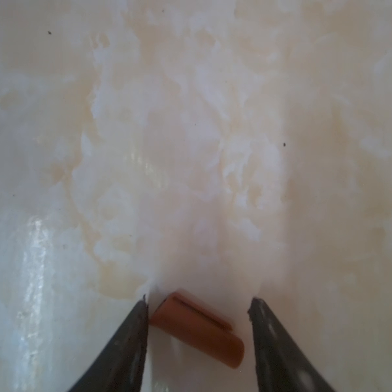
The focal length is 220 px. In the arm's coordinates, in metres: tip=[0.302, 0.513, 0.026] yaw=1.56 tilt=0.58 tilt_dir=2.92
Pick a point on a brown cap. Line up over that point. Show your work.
Brown cap: pixel (196, 334)
Going straight down, the gripper lands at: (195, 308)
Gap right in the picture ≈ 0.000 m
Gap up in the picture ≈ -0.009 m
Picture right, in the arm's axes = (cos(yaw), sin(yaw)) = (cos(1.56), sin(1.56)) = (0.011, 1.000)
Picture up, in the arm's axes = (-sin(yaw), cos(yaw)) = (-1.000, 0.011)
Move = gap right · picture right + gap up · picture up = 0.000 · (0.011, 1.000) + (-0.009) · (-1.000, 0.011) = (0.009, 0.000) m
Target = tip + move = (0.302, 0.513) + (0.009, 0.000) = (0.311, 0.513) m
Length of the move = √(0.009² + 0.000²) = 0.009 m
Already lined up (within 0.02 m)? 0.009 < 0.02, so yes
